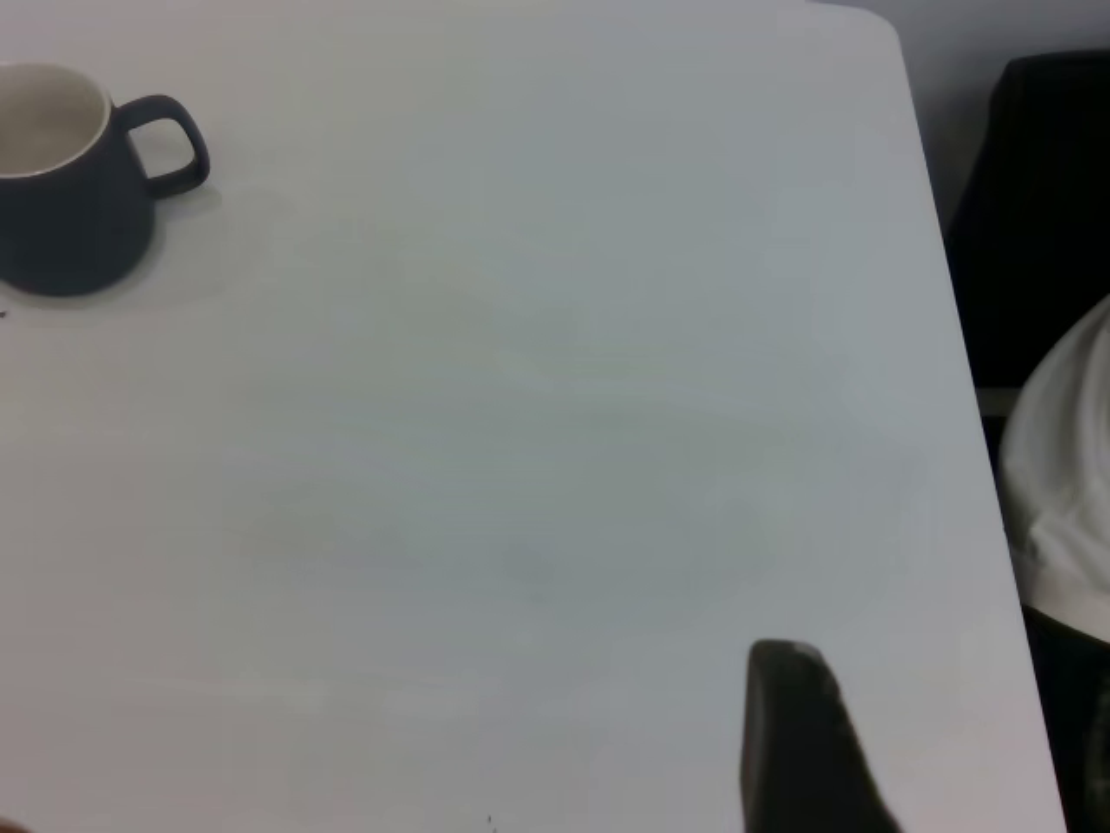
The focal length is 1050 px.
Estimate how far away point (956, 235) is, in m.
0.875
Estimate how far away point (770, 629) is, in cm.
49.4
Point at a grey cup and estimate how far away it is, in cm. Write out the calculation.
Position in the image: (59, 198)
Endpoints: (104, 91), (104, 288)
Span in the image = 288 - 91 = 197 px
Actual span ~ 10.1 cm
Distance = focal length * actual span / span in the image = 1050 * 10.1 / 197 = 53.8 cm
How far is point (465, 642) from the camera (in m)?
0.477
